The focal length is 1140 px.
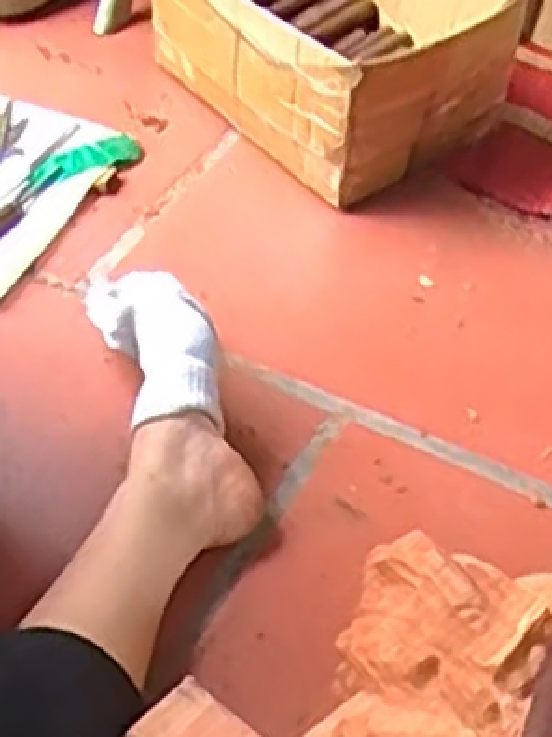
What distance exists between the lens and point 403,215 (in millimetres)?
1077

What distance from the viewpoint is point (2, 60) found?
4.201 ft

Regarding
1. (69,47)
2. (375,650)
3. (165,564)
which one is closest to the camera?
(375,650)

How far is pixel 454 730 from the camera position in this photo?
1.916 ft

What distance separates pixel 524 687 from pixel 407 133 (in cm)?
58.3

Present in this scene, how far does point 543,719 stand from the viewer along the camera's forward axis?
1.888ft

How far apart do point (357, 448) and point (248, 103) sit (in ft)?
1.302

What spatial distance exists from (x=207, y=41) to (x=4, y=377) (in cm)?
40.5

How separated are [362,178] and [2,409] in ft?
1.299

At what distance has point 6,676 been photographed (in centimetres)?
66.6

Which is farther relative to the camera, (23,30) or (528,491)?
(23,30)

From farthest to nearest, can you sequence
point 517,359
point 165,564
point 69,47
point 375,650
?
1. point 69,47
2. point 517,359
3. point 165,564
4. point 375,650

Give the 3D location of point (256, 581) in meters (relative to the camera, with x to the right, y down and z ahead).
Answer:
(-0.014, 0.152, 0.810)

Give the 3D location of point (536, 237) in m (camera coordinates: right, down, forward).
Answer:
(0.242, -0.121, 1.067)

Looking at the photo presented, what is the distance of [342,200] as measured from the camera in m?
1.070

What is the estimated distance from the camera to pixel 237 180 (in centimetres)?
110.9

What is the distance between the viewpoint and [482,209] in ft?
3.573

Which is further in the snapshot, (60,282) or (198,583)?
(60,282)

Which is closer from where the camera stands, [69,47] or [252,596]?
[252,596]

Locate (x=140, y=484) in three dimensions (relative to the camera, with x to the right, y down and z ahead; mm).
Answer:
(-94, 80, 785)

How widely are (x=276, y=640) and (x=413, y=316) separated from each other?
33.6cm

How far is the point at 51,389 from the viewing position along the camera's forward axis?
941 mm

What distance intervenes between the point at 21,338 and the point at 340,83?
35.0 cm
